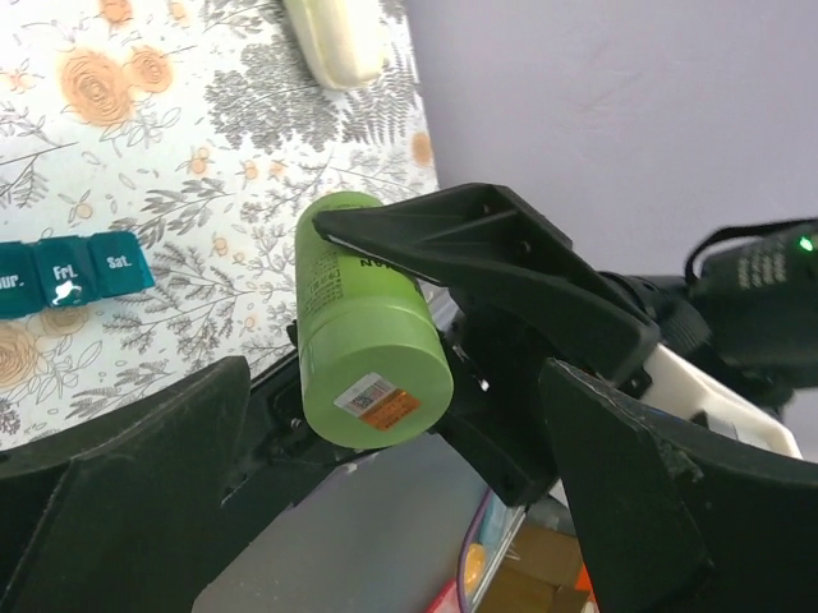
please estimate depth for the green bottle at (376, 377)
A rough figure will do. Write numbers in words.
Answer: fifteen centimetres
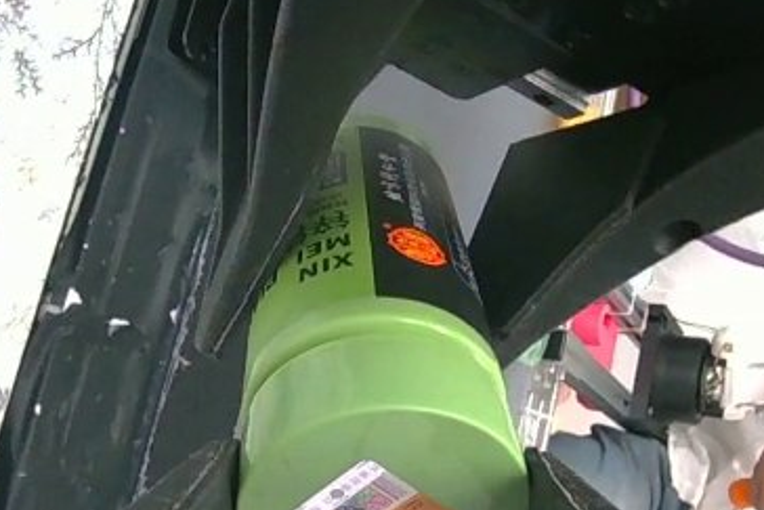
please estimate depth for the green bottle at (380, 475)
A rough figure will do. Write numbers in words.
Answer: thirteen centimetres
